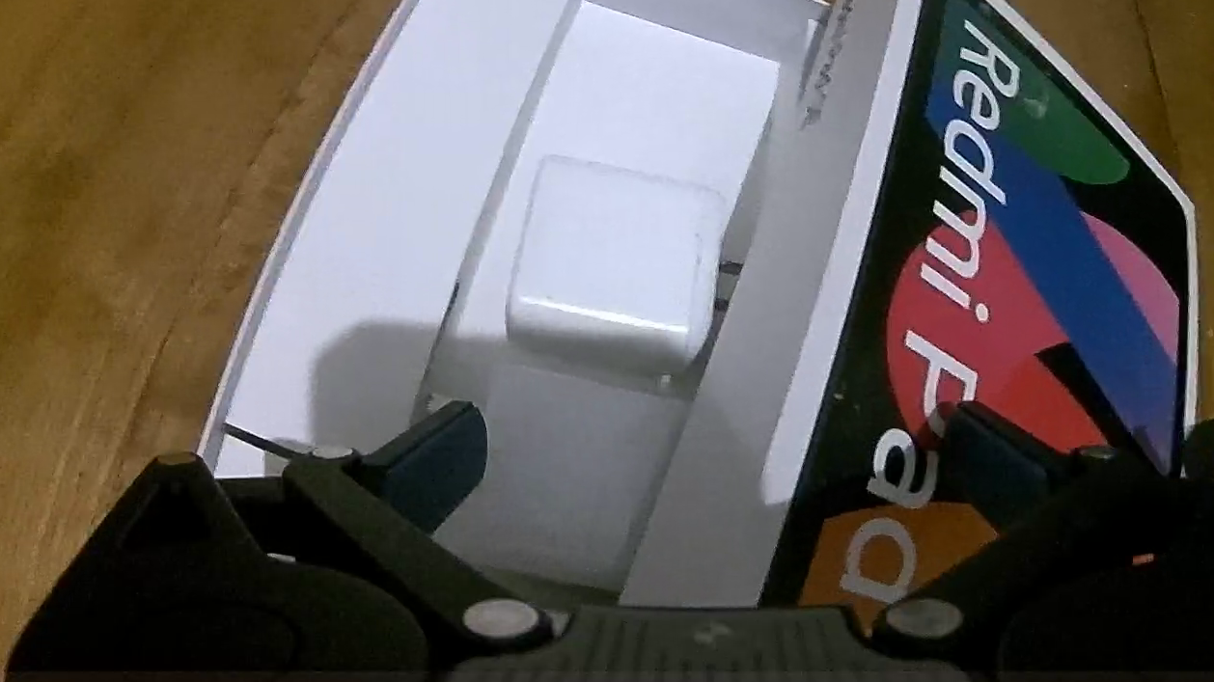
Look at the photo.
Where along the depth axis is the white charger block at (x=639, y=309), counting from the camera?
18.5 centimetres
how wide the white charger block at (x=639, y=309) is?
5.3 centimetres
